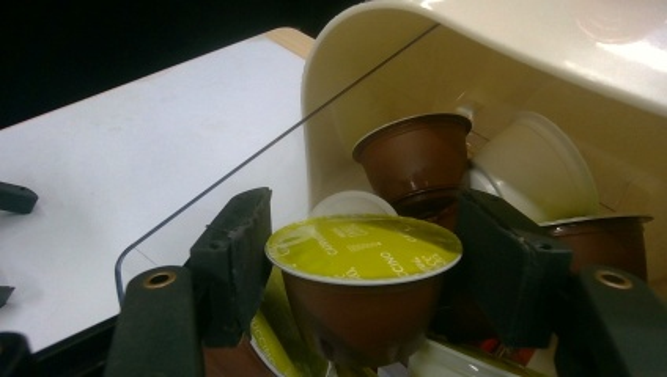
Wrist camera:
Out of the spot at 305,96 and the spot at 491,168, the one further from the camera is the spot at 491,168.
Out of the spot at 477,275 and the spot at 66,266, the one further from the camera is the spot at 66,266.
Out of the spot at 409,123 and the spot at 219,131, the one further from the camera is the spot at 219,131.
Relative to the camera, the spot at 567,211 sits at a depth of 4.7 inches.
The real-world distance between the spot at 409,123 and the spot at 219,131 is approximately 10.8 inches.
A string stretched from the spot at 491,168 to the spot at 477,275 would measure 2.7 inches.
